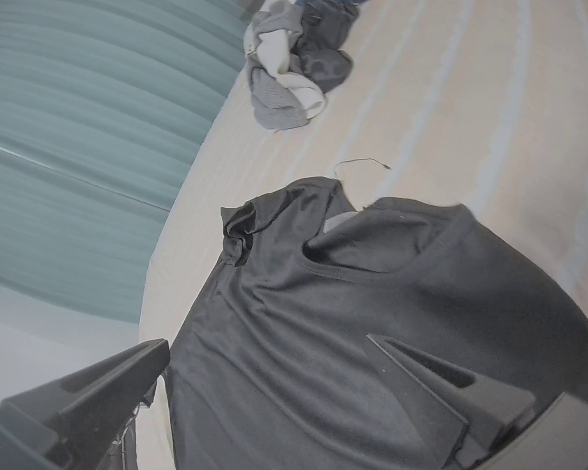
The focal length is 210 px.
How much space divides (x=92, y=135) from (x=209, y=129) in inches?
33.94

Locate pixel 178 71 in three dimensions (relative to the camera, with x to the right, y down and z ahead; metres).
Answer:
(-0.725, -1.096, 1.062)

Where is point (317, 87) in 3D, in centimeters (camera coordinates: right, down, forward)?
(4.1, -22.2, 28.7)

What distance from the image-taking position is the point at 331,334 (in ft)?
0.569

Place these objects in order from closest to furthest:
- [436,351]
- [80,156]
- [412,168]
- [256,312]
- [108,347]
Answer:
[436,351], [412,168], [256,312], [80,156], [108,347]

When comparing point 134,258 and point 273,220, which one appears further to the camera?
point 134,258

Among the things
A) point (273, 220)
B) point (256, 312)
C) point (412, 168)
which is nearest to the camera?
point (412, 168)

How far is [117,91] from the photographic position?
0.933 m

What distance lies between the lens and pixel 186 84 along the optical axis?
1.130 meters

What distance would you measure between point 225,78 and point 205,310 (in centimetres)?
153.7

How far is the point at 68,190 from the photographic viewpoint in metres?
1.058

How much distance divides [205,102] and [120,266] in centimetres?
164.8

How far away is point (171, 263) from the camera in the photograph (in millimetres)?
742

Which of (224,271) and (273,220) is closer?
(273,220)

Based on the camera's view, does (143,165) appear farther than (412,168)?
Yes

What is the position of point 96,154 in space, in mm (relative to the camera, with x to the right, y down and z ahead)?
(-1386, -588, 1063)

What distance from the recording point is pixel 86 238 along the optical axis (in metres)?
1.306

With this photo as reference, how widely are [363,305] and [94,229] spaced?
6.755 feet

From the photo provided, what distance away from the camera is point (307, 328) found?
0.192m

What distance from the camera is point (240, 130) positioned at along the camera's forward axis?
57.7cm

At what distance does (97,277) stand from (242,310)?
7.370ft

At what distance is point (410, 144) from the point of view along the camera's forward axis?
0.178 metres

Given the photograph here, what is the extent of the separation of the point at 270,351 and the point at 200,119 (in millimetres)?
1579
